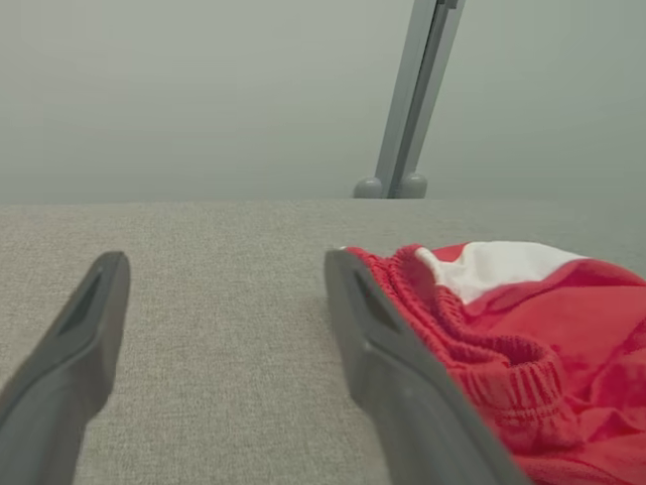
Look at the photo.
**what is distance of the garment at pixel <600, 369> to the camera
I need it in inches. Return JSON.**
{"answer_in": 8.8}

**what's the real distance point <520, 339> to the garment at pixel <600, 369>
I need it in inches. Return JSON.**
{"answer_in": 1.9}

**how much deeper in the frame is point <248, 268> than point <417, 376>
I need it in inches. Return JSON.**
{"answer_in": 9.1}

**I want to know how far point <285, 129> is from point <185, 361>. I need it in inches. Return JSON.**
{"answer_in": 18.5}

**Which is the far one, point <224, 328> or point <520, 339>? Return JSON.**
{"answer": "point <224, 328>"}

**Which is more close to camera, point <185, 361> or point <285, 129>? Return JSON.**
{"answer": "point <185, 361>"}

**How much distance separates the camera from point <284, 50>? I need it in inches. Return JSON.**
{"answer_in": 23.5}

